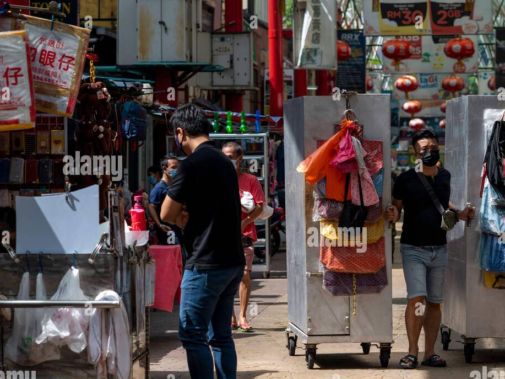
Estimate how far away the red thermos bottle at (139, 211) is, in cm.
772.7
